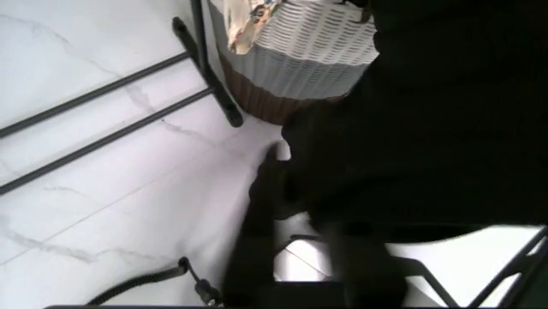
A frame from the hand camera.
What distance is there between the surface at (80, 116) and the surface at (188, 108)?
29.6 cm
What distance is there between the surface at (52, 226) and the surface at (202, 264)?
38.1 cm
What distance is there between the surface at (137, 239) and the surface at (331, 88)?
61.5 cm
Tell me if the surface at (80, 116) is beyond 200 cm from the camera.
No
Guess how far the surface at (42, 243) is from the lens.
66.7 cm
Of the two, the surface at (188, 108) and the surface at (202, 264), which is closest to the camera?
The surface at (202, 264)
